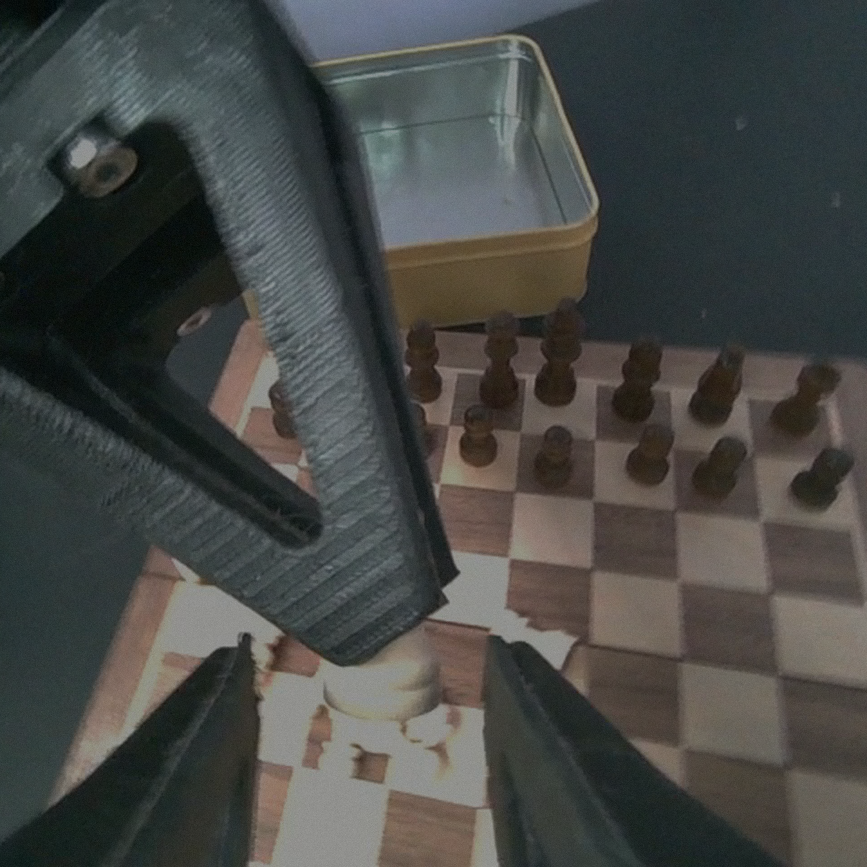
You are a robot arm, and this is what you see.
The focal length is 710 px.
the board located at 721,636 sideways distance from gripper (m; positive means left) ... -0.12
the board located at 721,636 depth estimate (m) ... 0.24
